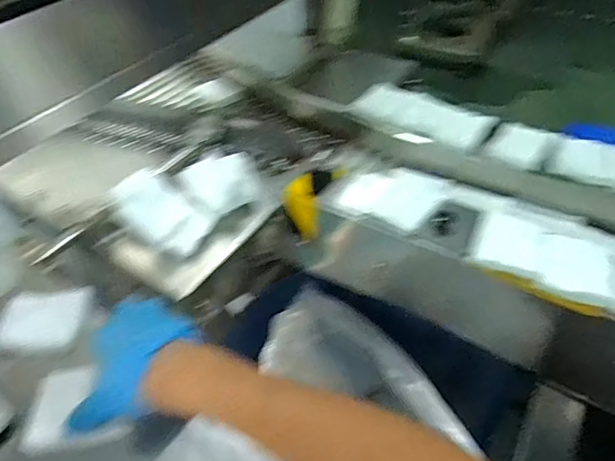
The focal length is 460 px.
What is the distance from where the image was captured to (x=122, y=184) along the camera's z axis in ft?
1.93

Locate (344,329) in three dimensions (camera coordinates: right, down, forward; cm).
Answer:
(6.8, 18.4, 85.3)

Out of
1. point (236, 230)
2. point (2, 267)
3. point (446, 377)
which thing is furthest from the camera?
point (446, 377)

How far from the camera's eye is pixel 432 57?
242.4 centimetres

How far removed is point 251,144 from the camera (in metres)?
0.78

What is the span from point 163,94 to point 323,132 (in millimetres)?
336

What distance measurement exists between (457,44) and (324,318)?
1941mm

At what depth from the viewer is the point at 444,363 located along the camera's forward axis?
1165 mm

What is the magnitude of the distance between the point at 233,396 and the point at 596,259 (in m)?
0.43

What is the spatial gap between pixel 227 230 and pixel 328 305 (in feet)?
0.95

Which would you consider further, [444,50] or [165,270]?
[444,50]

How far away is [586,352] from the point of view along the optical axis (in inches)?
22.94

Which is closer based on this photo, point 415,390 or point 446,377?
point 415,390

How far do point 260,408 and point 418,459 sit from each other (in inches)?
4.54

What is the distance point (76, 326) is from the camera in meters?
0.50

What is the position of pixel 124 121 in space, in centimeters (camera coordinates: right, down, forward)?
(-35.7, -21.2, 86.5)

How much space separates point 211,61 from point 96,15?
1.069 ft

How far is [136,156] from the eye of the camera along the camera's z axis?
2.654ft

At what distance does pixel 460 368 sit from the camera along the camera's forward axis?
114.7cm

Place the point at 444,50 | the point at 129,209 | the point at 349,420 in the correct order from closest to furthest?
the point at 349,420 < the point at 129,209 < the point at 444,50

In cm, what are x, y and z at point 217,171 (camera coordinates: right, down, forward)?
(-13.1, -8.5, 65.5)

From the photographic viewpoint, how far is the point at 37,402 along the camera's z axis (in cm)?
42.3

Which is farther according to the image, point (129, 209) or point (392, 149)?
point (392, 149)
